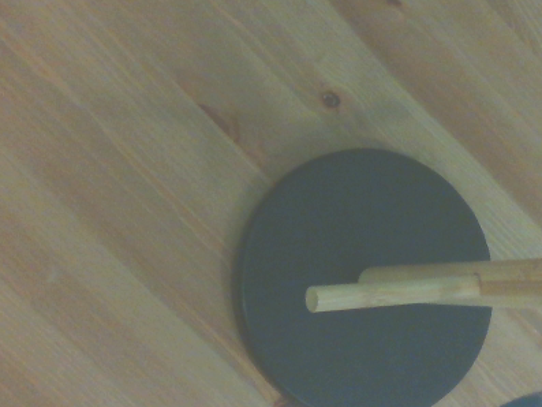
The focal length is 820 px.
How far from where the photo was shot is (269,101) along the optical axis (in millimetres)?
470

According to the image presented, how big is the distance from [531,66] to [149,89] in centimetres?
24.6

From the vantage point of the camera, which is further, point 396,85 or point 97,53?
point 396,85

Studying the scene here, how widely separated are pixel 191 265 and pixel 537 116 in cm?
24.3

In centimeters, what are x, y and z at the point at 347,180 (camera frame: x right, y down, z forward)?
(4.3, -1.3, 46.4)

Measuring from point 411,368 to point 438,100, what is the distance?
16.4 centimetres

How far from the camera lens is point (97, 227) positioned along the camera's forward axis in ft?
1.411

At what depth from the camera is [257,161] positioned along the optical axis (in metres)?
0.462

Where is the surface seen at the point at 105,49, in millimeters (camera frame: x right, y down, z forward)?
(-88, -82, 446)

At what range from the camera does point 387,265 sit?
0.448 metres

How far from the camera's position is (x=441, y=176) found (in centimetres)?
48.3

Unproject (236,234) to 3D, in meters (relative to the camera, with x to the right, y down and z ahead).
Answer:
(-0.019, 0.017, 0.453)

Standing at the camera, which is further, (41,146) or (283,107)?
(283,107)

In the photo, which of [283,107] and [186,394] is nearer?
[186,394]

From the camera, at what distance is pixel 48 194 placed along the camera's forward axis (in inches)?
16.73

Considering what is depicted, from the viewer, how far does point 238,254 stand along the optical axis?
44.9cm

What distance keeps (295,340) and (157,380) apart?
2.96 inches

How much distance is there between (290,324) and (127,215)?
0.341ft

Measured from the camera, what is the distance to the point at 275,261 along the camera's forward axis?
444 millimetres

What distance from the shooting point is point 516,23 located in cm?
53.0
